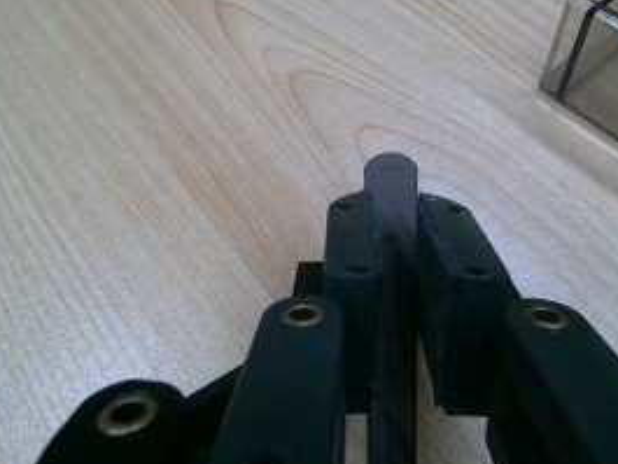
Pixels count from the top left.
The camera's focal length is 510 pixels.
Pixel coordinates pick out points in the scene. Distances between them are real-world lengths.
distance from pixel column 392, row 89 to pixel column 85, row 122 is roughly 89 mm
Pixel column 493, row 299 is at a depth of 69 mm.
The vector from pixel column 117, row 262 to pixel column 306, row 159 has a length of 53 mm.
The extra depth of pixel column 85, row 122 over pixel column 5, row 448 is 44 mm.
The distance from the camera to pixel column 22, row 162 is 146 mm.
